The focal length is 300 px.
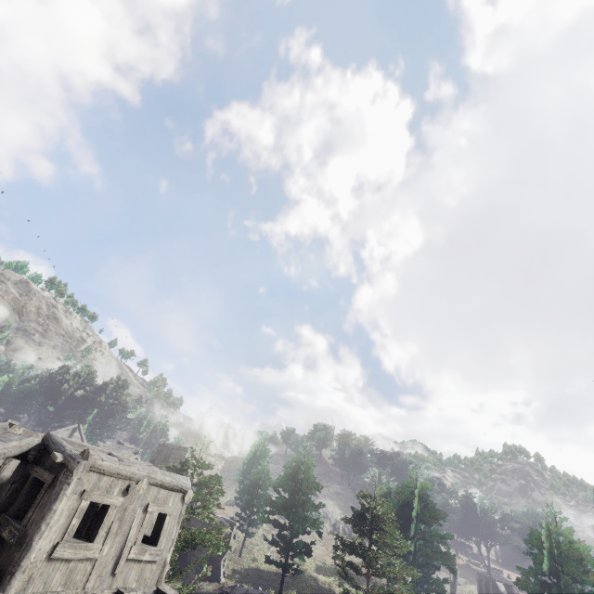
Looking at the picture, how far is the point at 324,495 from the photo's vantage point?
234ft

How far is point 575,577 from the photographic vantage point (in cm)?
1956

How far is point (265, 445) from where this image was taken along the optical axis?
1827 inches

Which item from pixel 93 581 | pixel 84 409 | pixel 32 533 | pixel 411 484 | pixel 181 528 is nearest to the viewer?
pixel 32 533

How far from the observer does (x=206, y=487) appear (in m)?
17.6

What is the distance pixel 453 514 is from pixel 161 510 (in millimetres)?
73471

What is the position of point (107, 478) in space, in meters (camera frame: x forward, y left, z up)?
(8.89, 5.68, -5.43)

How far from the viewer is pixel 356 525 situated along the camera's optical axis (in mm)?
19656

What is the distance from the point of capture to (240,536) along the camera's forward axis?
1438 inches

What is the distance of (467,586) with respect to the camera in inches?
1816

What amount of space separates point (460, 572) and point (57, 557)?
2685 inches

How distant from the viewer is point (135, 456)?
35438mm

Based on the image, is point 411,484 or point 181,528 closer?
point 181,528

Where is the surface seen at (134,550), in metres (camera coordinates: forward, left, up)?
(9.19, 5.04, -7.85)

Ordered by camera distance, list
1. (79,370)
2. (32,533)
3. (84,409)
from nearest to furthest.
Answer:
(32,533) < (84,409) < (79,370)

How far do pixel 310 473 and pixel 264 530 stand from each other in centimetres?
2468

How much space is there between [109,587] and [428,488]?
90.9ft

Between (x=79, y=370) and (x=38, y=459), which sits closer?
(x=38, y=459)

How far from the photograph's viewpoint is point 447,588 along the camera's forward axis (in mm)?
42031

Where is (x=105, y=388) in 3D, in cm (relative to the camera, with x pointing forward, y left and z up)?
(5638, 3638, -1735)

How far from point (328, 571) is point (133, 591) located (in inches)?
1332

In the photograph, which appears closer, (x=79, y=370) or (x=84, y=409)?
(x=84, y=409)

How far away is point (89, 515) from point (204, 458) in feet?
74.7
